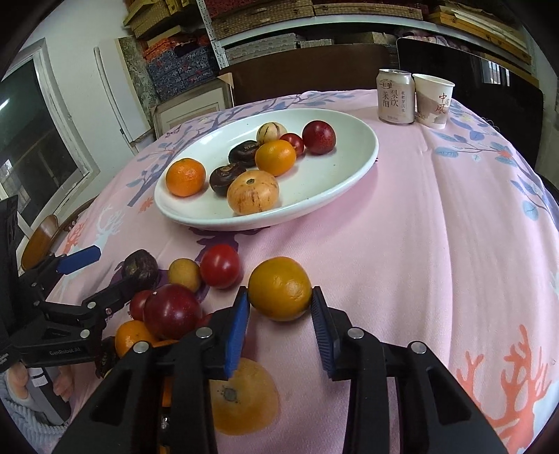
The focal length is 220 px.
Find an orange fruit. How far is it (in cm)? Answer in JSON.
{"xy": [280, 288], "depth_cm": 10.7}
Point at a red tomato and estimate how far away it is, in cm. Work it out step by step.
Position in the image: (220, 265)
Edges: (217, 244), (224, 289)
Size in pixels = sqrt((224 - 217)^2 + (289 - 244)^2) = 46 px
True size ≈ 3.1 cm
Depth = focal length * true size / size in pixels = 220 * 3.1 / 46 = 14.8 cm
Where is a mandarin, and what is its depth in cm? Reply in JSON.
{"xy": [185, 176], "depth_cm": 20.7}
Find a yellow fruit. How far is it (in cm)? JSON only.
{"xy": [184, 274], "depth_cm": 14.2}
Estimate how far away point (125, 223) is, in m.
0.26
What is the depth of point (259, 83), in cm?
90.9
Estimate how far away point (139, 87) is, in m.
0.96
